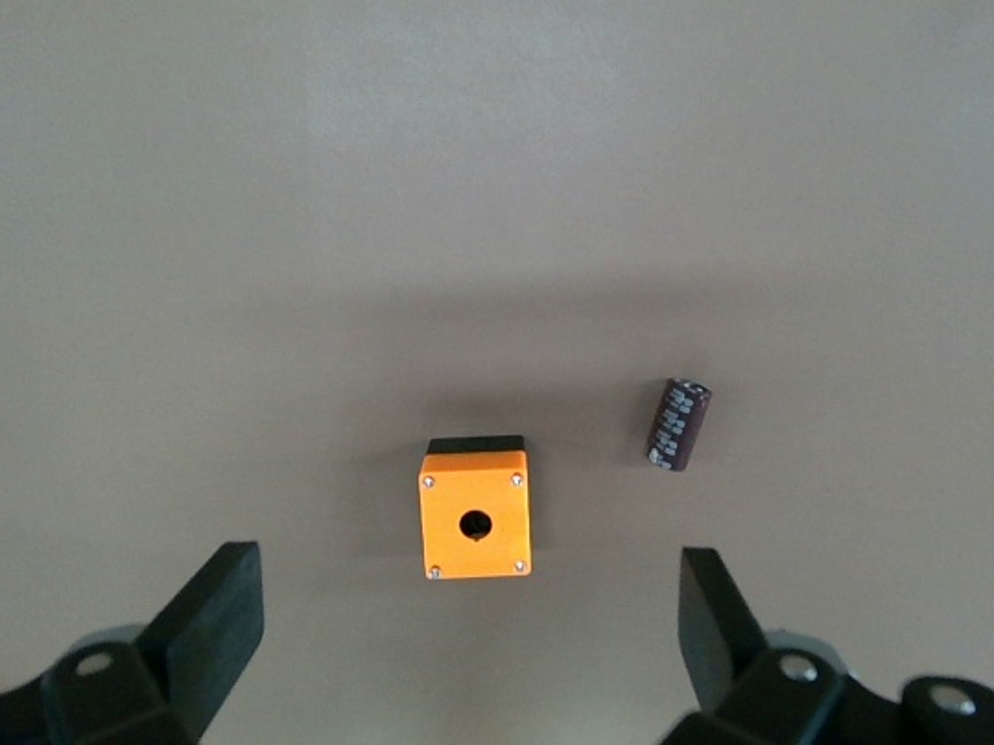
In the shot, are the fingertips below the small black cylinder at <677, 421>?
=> Yes
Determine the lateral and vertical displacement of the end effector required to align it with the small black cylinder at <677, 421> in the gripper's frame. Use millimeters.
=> Right 123 mm, down 62 mm
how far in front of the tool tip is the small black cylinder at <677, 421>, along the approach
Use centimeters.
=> Approx. 34 cm
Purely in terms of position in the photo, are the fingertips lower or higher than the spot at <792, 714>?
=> Higher
